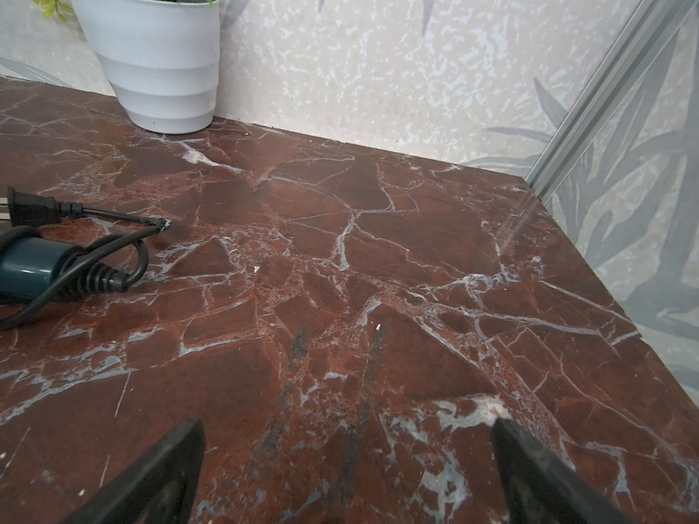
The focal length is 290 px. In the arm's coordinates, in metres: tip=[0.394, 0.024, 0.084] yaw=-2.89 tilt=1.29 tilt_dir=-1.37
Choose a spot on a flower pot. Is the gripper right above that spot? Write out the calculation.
Flower pot: at (154, 42)
Going straight down, the gripper lands at: (322, 491)
Error right in the image ~ -0.179 m
Error up in the image ~ 0.283 m
Image right, in the arm's axes = (cos(yaw), sin(yaw)) = (cos(-2.89), sin(-2.89)) = (-0.969, -0.249)
Image up, in the arm's axes = (-sin(yaw), cos(yaw)) = (0.249, -0.969)
Move = error right * image right + error up * image up = -0.179 * (-0.969, -0.249) + 0.283 * (0.249, -0.969) = (0.244, -0.230) m
Goal = tip + move = (0.394, 0.024) + (0.244, -0.230) = (0.638, -0.206) m
Length of the move = sqrt(0.244**2 + (-0.230)**2) = 0.335 m
Lined up (within 0.02 m)? 0.335 >= 0.02, so no
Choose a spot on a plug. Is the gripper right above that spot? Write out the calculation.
Plug: at (32, 210)
Going straight down, the gripper lands at: (322, 491)
Error right in the image ~ -0.218 m
Error up in the image ~ 0.140 m
Image right, in the arm's axes = (cos(yaw), sin(yaw)) = (cos(-2.89), sin(-2.89)) = (-0.969, -0.249)
Image up, in the arm's axes = (-sin(yaw), cos(yaw)) = (0.249, -0.969)
Move = error right * image right + error up * image up = -0.218 * (-0.969, -0.249) + 0.140 * (0.249, -0.969) = (0.246, -0.081) m
Goal = tip + move = (0.394, 0.024) + (0.246, -0.081) = (0.640, -0.057) m
Length of the move = sqrt(0.246**2 + (-0.081)**2) = 0.259 m
Lined up (within 0.02 m)? 0.259 >= 0.02, so no
